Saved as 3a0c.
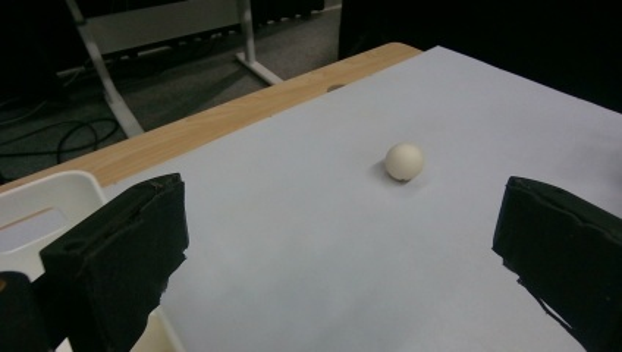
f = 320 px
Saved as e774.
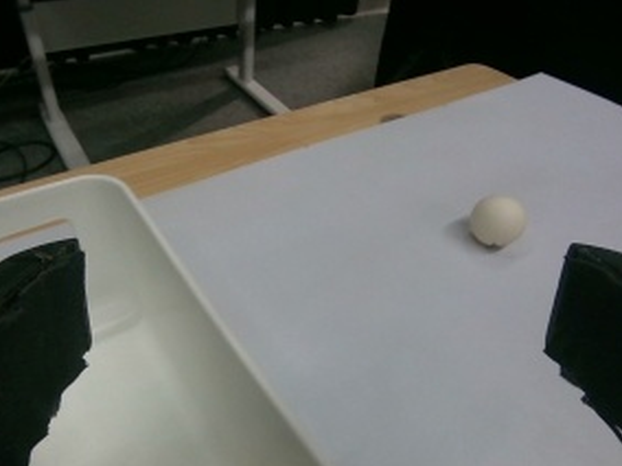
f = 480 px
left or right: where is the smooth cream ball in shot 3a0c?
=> right
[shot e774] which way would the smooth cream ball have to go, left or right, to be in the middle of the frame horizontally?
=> left
